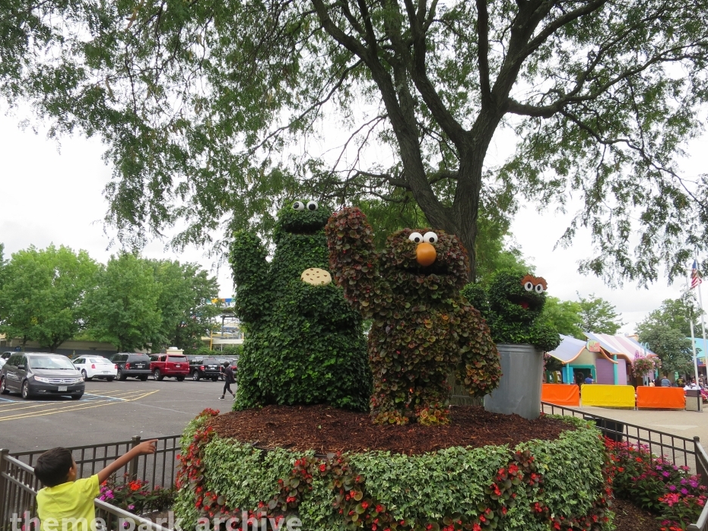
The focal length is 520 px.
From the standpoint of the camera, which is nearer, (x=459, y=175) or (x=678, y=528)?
(x=678, y=528)

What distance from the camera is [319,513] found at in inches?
148

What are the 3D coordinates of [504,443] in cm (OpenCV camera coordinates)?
(122, 144, 423)

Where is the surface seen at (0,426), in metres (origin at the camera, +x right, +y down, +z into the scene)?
(-7.55, 3.44, 11.44)

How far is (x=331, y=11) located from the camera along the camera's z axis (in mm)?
9411

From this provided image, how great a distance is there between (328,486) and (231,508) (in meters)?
0.92

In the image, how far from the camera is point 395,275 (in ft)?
16.8

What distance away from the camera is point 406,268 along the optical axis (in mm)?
5134

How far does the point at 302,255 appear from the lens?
246 inches

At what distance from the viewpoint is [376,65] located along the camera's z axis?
8.73 m

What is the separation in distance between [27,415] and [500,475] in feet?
43.4

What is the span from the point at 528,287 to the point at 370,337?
2417mm

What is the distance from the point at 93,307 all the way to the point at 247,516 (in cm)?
3674

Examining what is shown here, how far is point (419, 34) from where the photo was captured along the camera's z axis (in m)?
8.45

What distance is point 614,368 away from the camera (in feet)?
95.0

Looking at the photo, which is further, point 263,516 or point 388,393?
point 388,393

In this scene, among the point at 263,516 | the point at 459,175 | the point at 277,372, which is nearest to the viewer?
the point at 263,516

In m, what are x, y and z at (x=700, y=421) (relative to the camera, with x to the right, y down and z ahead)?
(10.81, 4.89, 16.16)

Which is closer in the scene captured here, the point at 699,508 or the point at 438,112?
the point at 699,508

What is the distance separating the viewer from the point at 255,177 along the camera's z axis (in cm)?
971

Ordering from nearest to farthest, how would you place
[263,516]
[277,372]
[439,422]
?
[263,516] < [439,422] < [277,372]

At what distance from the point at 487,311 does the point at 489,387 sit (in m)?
1.65

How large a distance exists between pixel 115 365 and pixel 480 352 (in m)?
28.3
